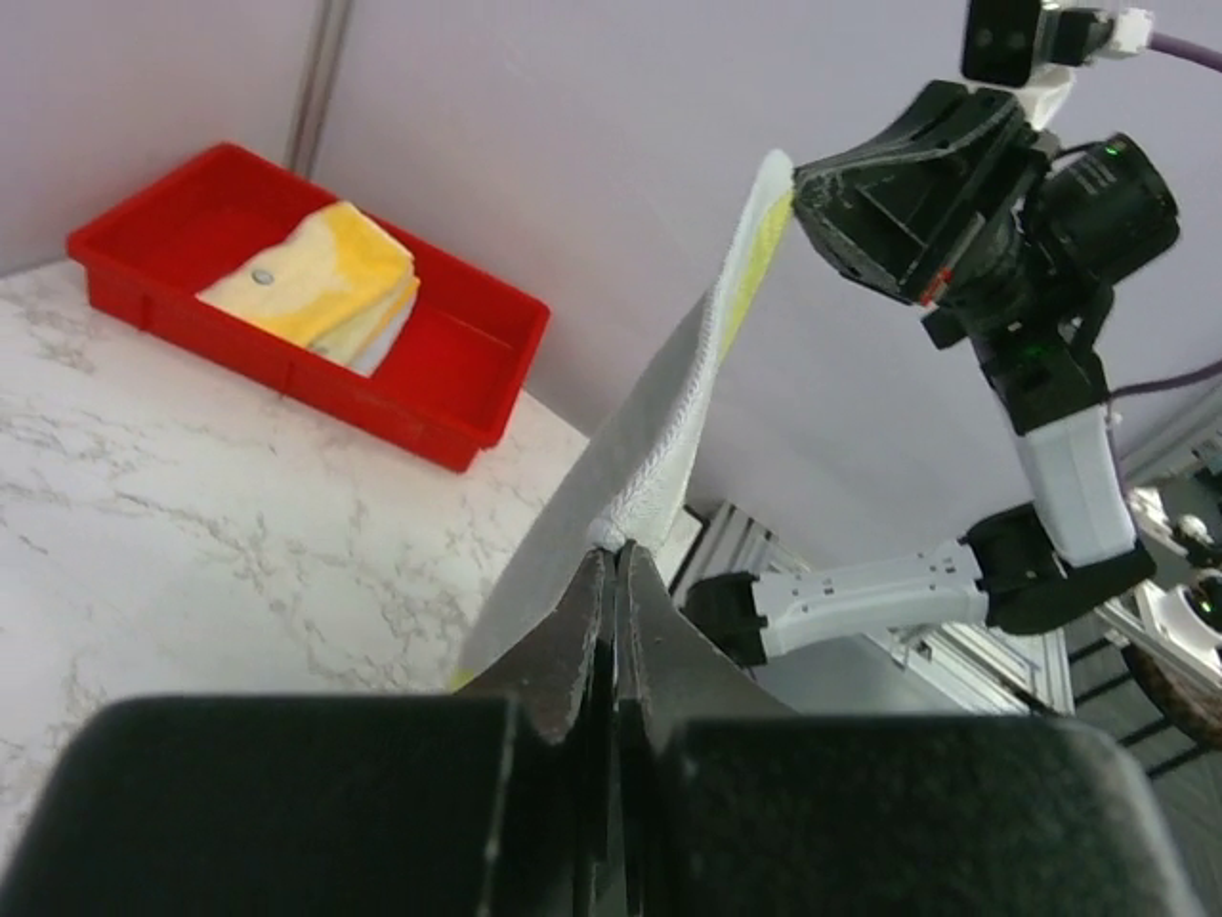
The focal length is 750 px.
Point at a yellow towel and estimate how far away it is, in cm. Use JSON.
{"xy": [337, 281], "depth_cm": 84.6}
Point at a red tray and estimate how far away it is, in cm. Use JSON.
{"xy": [461, 400], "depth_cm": 88.8}
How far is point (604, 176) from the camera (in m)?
0.87
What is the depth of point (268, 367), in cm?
74.2
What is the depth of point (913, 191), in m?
0.34
